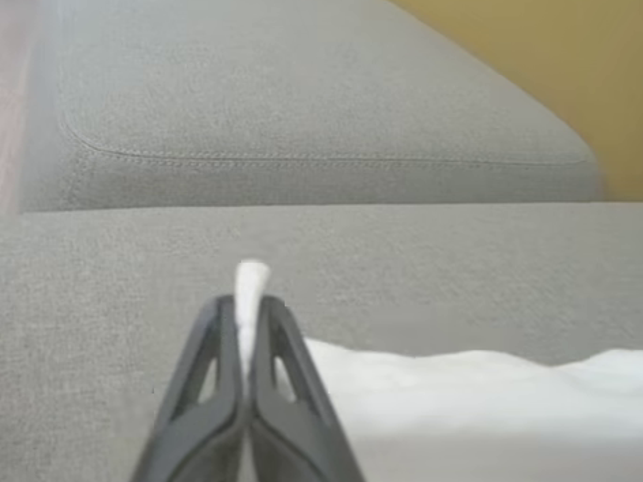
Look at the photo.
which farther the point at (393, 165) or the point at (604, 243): The point at (393, 165)
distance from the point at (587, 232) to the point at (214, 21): 48.0 centimetres
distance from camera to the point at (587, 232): 43.7 centimetres
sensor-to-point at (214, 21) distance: 74.1 centimetres
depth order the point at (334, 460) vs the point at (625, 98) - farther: The point at (625, 98)
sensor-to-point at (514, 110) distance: 70.4 centimetres
